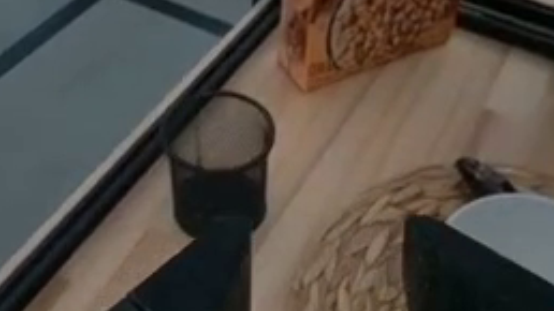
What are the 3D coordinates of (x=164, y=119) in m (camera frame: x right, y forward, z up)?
(-0.106, 0.654, 0.034)

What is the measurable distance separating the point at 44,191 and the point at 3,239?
15.7 cm

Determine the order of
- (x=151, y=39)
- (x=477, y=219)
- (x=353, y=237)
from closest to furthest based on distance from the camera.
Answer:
(x=477, y=219), (x=353, y=237), (x=151, y=39)

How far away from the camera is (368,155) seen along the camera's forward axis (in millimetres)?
674

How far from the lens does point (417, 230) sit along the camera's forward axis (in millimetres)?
102

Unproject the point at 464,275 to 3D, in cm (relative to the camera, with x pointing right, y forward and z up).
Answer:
(2.2, 8.3, -1.4)

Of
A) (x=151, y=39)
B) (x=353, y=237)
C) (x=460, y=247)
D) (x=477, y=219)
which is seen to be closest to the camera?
(x=460, y=247)

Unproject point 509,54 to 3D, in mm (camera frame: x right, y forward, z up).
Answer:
(266, 789, 115)

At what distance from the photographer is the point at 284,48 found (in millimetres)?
733

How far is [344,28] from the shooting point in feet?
2.25

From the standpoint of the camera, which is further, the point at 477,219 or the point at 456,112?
the point at 456,112

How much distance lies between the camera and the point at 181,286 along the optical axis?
7.9 centimetres

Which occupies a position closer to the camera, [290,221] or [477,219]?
[477,219]

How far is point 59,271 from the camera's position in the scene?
569 mm

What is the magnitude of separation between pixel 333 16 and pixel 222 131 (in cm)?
16.3

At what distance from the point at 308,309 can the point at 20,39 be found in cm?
182.6

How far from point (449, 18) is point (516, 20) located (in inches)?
4.09

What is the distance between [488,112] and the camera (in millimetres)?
722

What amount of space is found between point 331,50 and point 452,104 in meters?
0.14

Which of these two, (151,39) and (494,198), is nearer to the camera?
(494,198)

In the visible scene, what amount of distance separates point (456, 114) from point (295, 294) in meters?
0.28

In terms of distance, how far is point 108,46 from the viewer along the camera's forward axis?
83.05 inches

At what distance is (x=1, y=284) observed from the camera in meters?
0.54
